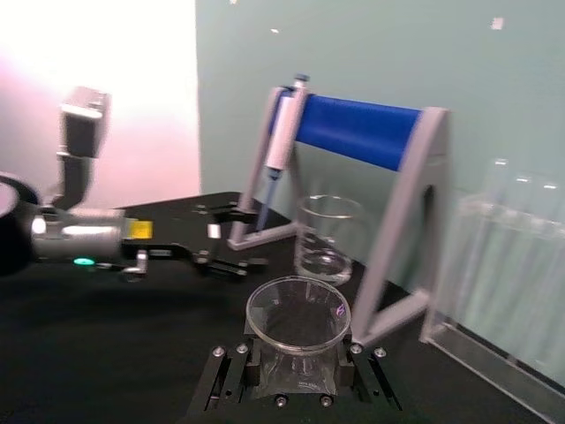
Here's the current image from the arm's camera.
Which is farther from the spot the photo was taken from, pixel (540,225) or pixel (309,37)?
Pixel (309,37).

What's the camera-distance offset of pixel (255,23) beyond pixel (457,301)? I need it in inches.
Approx. 12.1 inches.

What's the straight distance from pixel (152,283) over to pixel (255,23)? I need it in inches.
Approx. 22.0 inches.

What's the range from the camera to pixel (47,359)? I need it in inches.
Approx. 14.2 inches.

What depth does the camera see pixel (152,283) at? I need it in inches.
Approx. 19.6 inches.

